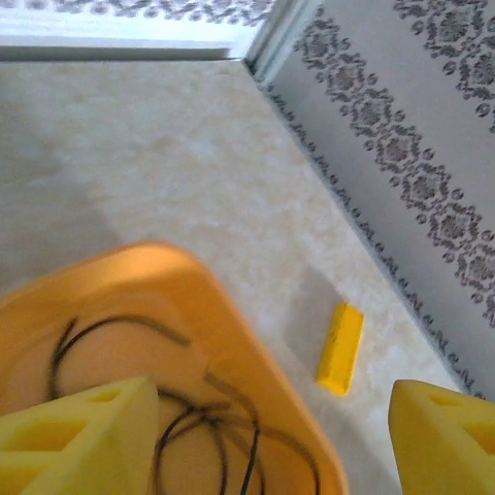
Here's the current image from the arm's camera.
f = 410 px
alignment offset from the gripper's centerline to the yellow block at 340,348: Right by 7 cm; down by 18 cm.
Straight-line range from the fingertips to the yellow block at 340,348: 31 cm.
